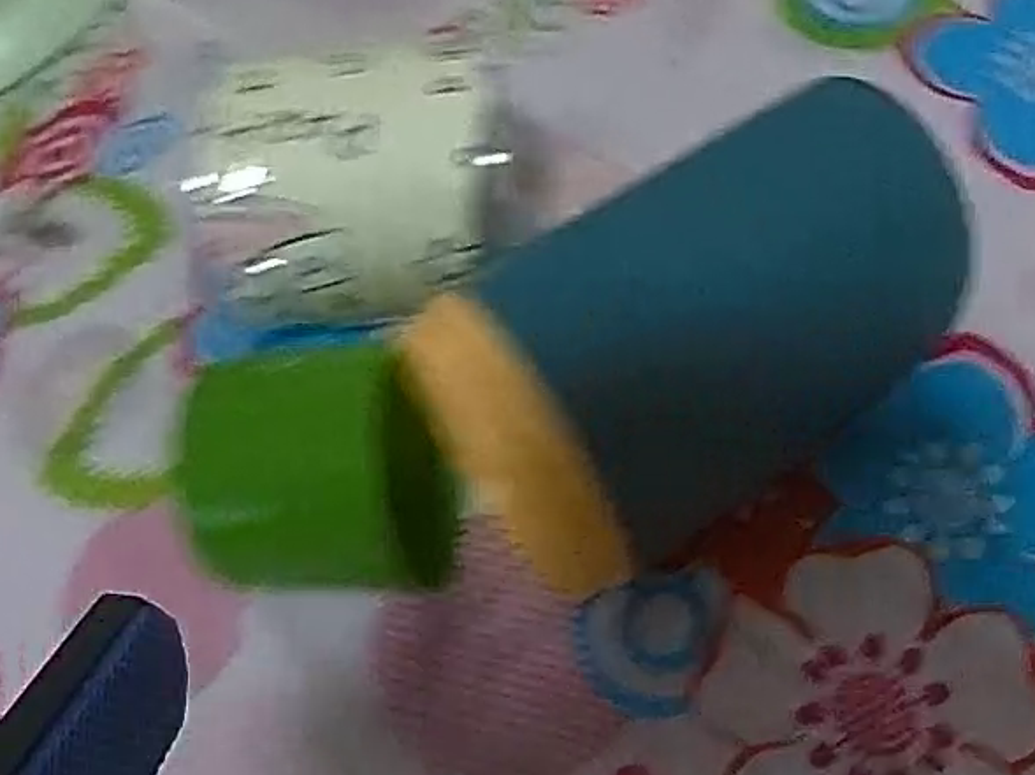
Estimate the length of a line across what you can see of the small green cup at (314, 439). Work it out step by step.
Physical size: about 4.7 cm
Edges: (314, 347), (314, 589)
Size in the image = 589 - 347 = 242 px
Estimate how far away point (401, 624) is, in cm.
21.9
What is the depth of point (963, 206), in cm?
20.9
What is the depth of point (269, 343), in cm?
27.0
